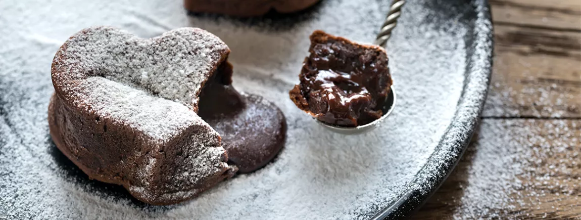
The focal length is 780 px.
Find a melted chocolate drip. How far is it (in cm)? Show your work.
Location: (241, 122)
Edges: (209, 80), (271, 159)
Size in pixels = sqrt((271 - 209)**2 + (159 - 80)**2) = 100 px
True size ~ 4.1 cm
Distance from the camera = focal length * true size / size in pixels = 780 * 4.1 / 100 = 32.0 cm
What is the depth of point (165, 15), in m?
0.37
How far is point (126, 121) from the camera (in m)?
0.28
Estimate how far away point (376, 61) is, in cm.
32.1
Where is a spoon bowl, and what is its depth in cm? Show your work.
Location: (367, 126)
Edges: (331, 131), (395, 104)
Size in pixels = sqrt((395 - 331)**2 + (131 - 104)**2) = 69 px
True size ~ 2.8 cm
Distance from the camera = focal length * true size / size in pixels = 780 * 2.8 / 69 = 31.7 cm
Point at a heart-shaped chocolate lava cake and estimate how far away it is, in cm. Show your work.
Location: (158, 112)
Edges: (53, 84), (282, 145)
Size in pixels = sqrt((282 - 53)**2 + (145 - 84)**2) = 237 px
True size ~ 9.0 cm
Distance from the camera = focal length * true size / size in pixels = 780 * 9.0 / 237 = 29.6 cm
